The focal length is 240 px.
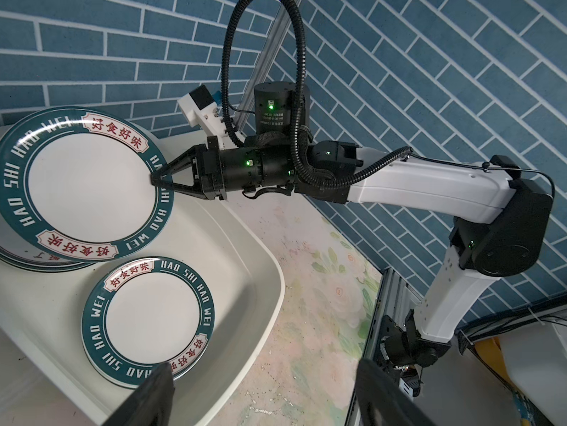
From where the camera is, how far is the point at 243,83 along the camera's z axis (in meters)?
0.791

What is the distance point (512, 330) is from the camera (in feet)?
2.371

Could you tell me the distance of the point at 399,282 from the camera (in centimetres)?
82.0

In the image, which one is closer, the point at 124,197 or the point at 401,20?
the point at 124,197

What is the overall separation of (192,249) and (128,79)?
0.335m

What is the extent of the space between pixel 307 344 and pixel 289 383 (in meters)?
0.086

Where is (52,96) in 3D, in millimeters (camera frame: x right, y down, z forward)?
(-379, -179, 375)

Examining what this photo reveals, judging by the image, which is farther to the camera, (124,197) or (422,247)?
(422,247)

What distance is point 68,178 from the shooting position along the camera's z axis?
0.272 meters

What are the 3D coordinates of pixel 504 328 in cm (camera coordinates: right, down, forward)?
(63.9, 31.4, 72.7)

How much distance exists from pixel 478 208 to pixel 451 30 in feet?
1.602

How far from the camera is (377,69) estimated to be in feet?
2.223

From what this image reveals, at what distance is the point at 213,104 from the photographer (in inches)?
13.52

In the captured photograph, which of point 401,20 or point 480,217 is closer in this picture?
point 480,217

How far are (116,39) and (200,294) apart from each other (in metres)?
0.428

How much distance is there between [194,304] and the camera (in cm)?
38.0

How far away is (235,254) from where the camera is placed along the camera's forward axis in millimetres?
480

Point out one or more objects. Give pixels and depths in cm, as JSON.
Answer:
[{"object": "teal-rimmed plate", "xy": [87, 185], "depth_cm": 28.5}]
